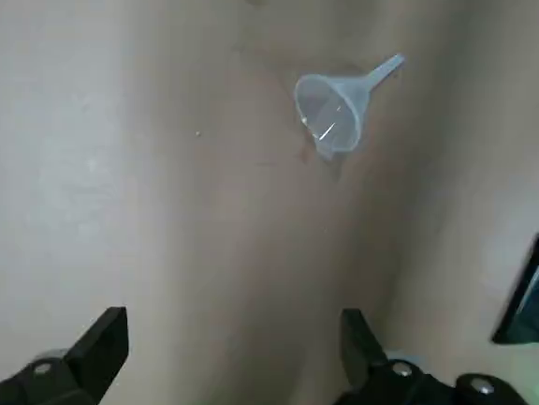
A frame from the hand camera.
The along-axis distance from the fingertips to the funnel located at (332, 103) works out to 0.275 m.
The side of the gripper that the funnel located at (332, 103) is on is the right.
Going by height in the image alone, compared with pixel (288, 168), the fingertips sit lower.
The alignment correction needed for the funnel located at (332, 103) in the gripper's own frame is 0.090 m to the right and 0.121 m up.
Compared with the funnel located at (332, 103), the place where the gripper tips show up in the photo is lower.
